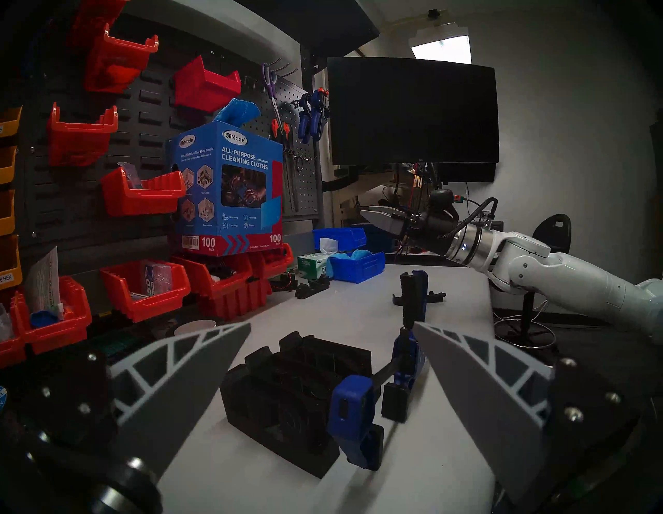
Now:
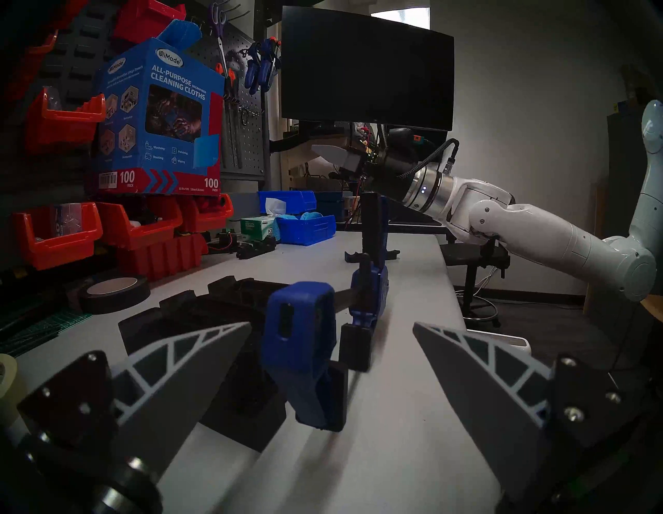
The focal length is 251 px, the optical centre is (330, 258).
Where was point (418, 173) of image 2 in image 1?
[458, 233]
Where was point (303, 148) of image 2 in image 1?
[353, 185]
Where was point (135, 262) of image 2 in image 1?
[215, 308]
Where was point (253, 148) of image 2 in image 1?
[308, 191]
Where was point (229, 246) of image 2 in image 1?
[289, 285]
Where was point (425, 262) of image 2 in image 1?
[471, 307]
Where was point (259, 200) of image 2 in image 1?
[314, 238]
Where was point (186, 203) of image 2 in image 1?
[255, 255]
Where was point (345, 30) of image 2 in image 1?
[388, 76]
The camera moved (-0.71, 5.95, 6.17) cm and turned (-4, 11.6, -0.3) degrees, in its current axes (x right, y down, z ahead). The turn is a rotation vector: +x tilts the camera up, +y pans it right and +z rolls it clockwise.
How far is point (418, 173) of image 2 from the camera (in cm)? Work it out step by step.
Same point in image 1: (458, 233)
Lens distortion: small
Corrected for the turn = (458, 233) rotated by (4, -11.6, 0.3) degrees = (400, 218)
Disparity in y = 218 - 173 = 45 px
Pixels from centre = 218 - 258 = -40 px
Depth = (focal length * move down - pixels from centre * move ahead) / disparity = (251 * 5.95 - (-40) * 6.17) / 45 = (1493.45 - (-246.8)) / 45 = 1740.25 / 45 = 38.7 cm
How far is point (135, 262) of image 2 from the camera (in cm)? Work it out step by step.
Same point in image 1: (215, 308)
Lens distortion: too large to triangulate
Estimated depth ≈ 40.5 cm
